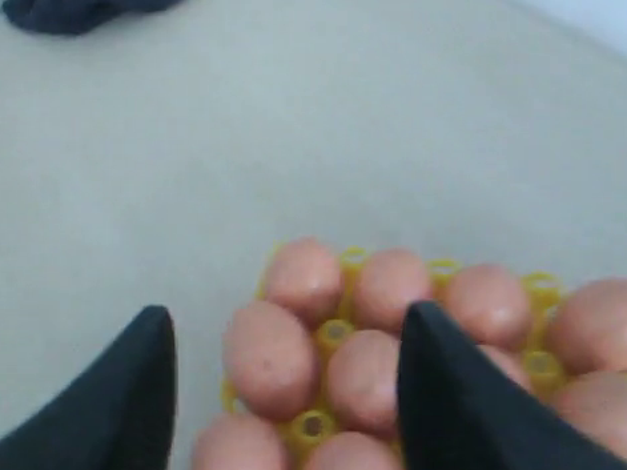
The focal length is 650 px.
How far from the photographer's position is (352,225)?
44.3cm

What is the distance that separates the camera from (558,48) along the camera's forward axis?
563 millimetres

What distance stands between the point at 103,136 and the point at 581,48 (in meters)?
0.40

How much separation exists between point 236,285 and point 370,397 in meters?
0.32

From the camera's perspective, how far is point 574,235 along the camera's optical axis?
433mm

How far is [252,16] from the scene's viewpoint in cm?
62.2

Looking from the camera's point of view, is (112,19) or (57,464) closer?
(57,464)

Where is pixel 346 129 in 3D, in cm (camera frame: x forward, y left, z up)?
(50.6, -2.6, 8.2)

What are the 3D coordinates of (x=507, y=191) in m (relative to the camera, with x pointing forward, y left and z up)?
(0.459, -0.134, 0.031)

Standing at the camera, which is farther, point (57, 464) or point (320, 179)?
point (320, 179)

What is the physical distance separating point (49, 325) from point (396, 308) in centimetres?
21.1

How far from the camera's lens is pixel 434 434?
0.08 meters

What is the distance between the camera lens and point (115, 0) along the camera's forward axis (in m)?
0.59

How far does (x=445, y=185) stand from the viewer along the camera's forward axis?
464 millimetres

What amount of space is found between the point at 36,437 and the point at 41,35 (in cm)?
62.4

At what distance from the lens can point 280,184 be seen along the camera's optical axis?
1.541 feet

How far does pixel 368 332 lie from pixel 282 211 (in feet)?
1.15

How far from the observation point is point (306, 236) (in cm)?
43.8

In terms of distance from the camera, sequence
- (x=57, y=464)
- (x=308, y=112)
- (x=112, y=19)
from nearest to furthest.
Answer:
(x=57, y=464) → (x=308, y=112) → (x=112, y=19)

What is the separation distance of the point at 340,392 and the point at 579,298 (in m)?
0.13

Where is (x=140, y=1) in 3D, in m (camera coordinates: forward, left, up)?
(0.607, 0.166, 0.223)

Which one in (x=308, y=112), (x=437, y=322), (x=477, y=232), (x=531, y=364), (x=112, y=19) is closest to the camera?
(x=437, y=322)

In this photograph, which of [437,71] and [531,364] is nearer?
[531,364]
